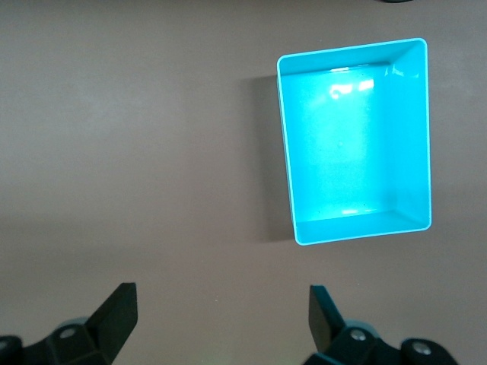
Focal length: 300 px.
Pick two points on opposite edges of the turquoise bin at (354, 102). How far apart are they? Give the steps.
Actual size ≈ 32.2 cm
Edges: (350, 47), (370, 235)
Size in the image = √((370 − 350)² + (235 − 47)²) = 189 px
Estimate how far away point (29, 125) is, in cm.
58.3
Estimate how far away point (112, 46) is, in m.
0.559
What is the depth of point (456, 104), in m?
0.575
